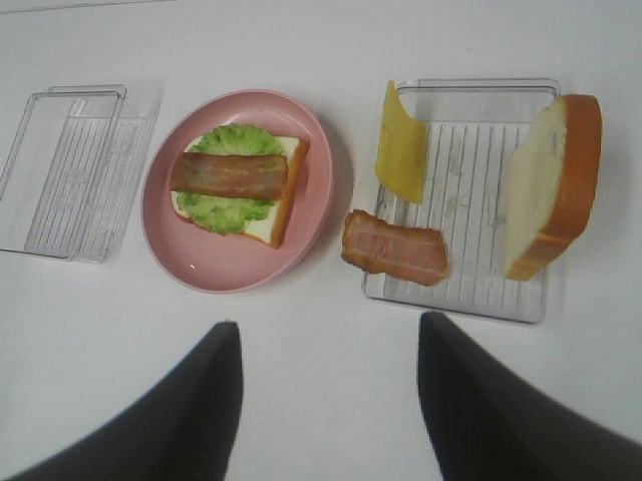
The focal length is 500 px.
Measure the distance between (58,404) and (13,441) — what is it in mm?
64

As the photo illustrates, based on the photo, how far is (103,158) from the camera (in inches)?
22.99

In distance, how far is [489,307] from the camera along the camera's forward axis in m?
0.41

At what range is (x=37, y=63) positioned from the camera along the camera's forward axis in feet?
2.21

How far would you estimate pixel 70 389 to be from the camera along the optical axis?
51.2 cm

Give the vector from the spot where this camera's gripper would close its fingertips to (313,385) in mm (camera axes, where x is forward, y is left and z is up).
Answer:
(314, 7, -110)

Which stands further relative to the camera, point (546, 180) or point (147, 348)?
point (147, 348)

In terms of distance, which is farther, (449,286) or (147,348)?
(147,348)

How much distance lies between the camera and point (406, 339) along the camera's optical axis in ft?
1.38

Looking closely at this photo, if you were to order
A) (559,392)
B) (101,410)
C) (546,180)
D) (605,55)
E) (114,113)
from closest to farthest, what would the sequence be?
(546,180)
(559,392)
(605,55)
(101,410)
(114,113)

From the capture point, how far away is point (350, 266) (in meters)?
0.46

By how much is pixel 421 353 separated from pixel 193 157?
42.9 centimetres

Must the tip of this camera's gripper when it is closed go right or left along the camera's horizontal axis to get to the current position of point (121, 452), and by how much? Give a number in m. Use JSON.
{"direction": "left", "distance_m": 0.027}

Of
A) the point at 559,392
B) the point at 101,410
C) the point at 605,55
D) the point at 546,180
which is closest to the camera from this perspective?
the point at 546,180

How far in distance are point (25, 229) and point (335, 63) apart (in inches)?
16.00

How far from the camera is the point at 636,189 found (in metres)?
0.40

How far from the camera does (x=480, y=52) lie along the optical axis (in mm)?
478

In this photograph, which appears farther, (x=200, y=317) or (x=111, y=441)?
(x=200, y=317)

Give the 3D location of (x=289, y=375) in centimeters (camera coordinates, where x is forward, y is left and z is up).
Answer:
(44.3, 2.8, -13.5)

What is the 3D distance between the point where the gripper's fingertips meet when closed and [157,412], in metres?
0.05

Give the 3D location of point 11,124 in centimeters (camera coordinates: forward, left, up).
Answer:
(65.5, 40.0, 12.6)

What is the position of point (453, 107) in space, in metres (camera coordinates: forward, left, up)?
(0.451, -0.119, 0.103)

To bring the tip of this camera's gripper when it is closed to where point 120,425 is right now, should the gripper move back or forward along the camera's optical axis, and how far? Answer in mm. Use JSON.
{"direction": "back", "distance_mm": 45}

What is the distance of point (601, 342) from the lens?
37.7 centimetres

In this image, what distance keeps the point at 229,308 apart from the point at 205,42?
0.32 m

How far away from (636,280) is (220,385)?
38.3cm

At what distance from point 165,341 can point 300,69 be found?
31.2 centimetres
